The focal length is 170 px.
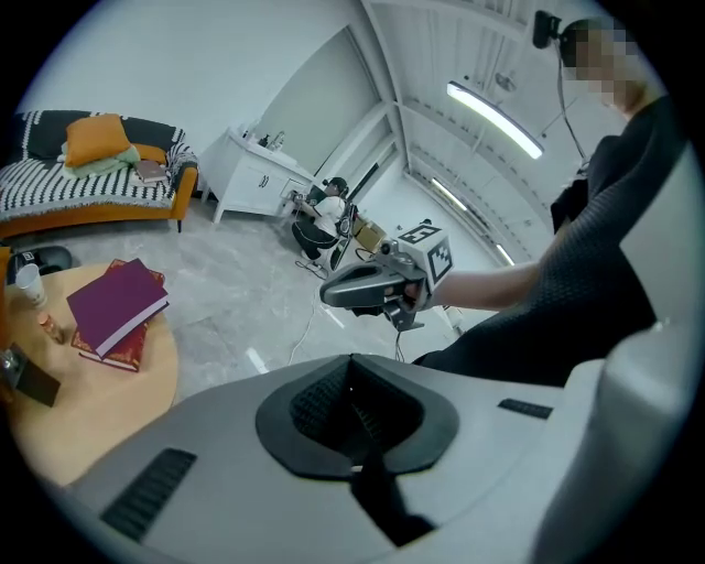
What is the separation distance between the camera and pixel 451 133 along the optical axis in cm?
185.5

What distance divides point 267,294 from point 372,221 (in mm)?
4308

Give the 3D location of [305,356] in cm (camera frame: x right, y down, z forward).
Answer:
(-31.2, 54.4, 104.7)

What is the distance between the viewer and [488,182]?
7.816ft

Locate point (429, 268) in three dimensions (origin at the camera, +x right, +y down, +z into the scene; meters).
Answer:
(0.100, -0.011, 0.202)

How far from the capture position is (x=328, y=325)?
1.415m

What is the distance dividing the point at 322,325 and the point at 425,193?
4.778m

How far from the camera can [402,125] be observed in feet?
8.456

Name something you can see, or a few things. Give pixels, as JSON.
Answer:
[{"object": "purple book", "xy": [115, 300]}]

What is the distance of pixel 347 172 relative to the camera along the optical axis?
3192mm

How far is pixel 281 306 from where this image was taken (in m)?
1.225

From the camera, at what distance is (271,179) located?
1.433 metres

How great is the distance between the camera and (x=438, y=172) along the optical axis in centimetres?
333.2

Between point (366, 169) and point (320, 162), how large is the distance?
1.255 meters

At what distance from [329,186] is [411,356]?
220.6 cm

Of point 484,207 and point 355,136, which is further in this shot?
point 484,207

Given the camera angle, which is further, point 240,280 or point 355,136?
point 355,136

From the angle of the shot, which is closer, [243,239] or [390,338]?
[243,239]
